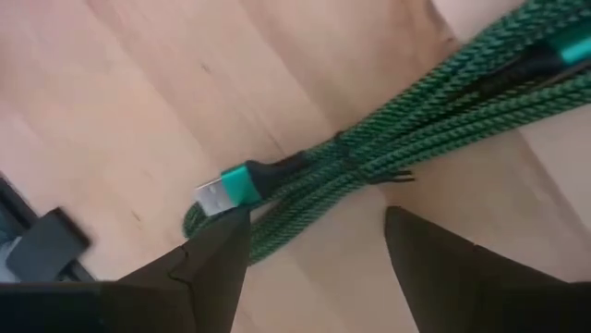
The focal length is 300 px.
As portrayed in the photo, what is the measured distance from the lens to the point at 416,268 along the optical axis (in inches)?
3.36

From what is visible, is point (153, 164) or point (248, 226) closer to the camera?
point (248, 226)

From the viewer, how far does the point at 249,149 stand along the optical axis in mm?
119

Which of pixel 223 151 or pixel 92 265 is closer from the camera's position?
pixel 223 151

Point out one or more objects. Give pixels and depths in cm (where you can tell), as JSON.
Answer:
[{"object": "teal collar", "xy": [242, 185], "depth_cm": 10.8}, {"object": "green braided USB cable", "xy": [397, 139]}]

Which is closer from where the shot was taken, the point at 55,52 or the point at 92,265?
the point at 55,52

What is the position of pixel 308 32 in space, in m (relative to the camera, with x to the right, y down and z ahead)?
(0.005, -0.045, 0.100)

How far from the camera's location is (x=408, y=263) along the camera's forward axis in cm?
8.9

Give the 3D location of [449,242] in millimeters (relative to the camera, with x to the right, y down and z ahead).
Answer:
(40, 19, 77)

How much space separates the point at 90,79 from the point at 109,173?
0.043 m

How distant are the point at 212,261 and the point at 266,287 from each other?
0.080 m

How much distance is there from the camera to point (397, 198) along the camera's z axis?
110 mm

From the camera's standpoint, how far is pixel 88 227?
0.156 meters

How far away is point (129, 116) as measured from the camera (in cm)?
12.8

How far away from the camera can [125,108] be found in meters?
0.128

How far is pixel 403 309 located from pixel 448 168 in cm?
6.2

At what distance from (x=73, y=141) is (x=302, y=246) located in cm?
11.8

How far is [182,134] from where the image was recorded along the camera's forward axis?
124mm
